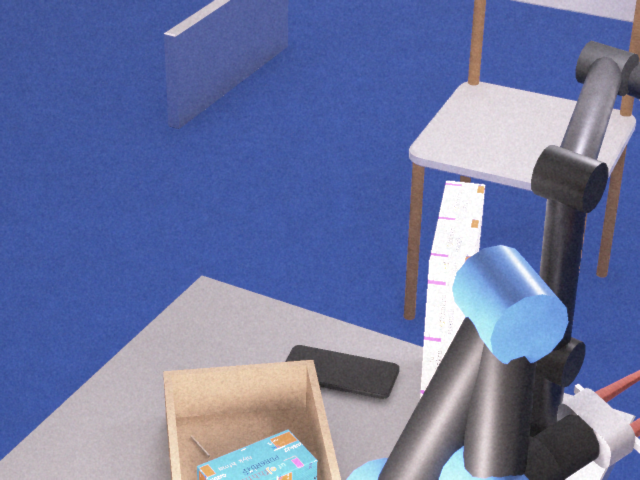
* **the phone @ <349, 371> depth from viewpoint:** 1.97 m
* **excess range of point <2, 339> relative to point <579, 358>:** 1.54 m
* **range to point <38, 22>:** 4.83 m
